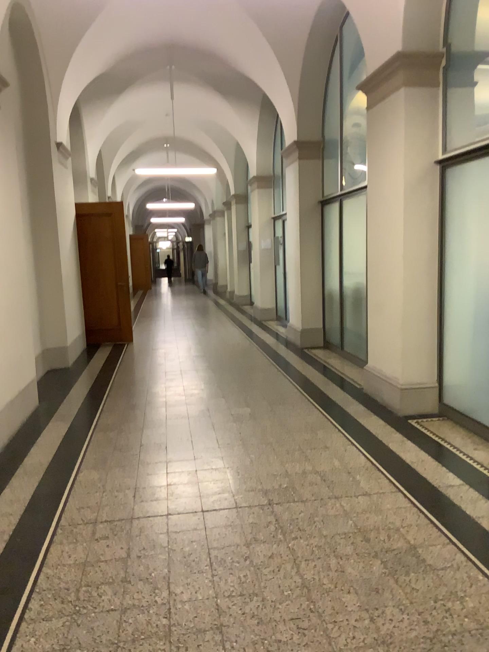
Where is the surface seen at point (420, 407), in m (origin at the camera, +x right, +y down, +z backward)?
(1.52, 0.73, -4.72)

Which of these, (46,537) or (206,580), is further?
(46,537)

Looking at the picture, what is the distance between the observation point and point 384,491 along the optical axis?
3277 mm

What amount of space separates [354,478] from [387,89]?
3.32 metres

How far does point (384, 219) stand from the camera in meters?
4.93

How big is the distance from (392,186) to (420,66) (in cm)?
97

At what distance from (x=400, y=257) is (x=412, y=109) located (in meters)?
1.23

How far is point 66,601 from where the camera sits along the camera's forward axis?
92.8 inches

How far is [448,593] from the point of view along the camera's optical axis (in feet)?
7.58

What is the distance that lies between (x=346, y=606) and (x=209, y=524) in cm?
93

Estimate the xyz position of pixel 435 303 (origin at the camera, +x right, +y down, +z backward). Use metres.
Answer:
(1.70, -0.19, -4.85)

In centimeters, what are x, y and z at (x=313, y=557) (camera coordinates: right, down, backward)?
(33, 112, -260)

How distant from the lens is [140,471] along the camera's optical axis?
3693 mm

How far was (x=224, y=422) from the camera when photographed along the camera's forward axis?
4.64m

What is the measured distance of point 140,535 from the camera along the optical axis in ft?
9.43

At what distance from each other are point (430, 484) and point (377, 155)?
3.02m

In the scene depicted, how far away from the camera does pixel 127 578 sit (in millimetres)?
2500

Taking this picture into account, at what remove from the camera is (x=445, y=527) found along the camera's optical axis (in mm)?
2836

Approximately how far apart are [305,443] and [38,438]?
2.15 m
